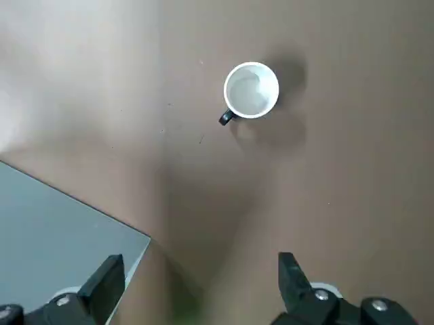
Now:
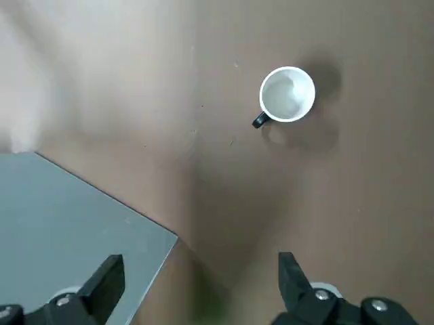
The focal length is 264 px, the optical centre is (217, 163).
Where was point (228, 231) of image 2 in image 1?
[201, 230]
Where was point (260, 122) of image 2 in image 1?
[227, 118]
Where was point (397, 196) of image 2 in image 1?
[364, 187]
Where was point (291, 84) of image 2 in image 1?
[257, 80]
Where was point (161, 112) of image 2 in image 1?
[127, 113]
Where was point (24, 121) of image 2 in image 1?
out of view
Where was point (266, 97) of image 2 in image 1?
[232, 93]
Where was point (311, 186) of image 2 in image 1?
[281, 181]
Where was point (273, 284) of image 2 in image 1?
[249, 281]
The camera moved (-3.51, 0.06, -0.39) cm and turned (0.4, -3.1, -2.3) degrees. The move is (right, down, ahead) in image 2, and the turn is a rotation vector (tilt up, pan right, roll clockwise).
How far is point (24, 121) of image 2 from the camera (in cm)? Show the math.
In image 1: out of view, so can't triangulate
Estimated depth ≈ 60.4 cm
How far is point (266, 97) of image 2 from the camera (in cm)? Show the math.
In image 1: (232, 93)
Lens distortion: small
Corrected for the turn = (232, 93) rotated by (-0.4, 3.1, 2.3) degrees = (249, 96)
Disparity in x = 249 − 266 = -17 px
Pixels from centre = 249 − 217 = 32 px
Depth = (focal length × move right − pixels from centre × move ahead) ÷ disparity = (264 × (-3.51) − 32 × (-0.39)) ÷ (-17) = (-926.64 − (-12.48)) ÷ (-17) = -914.16 ÷ (-17) = 53.8 cm
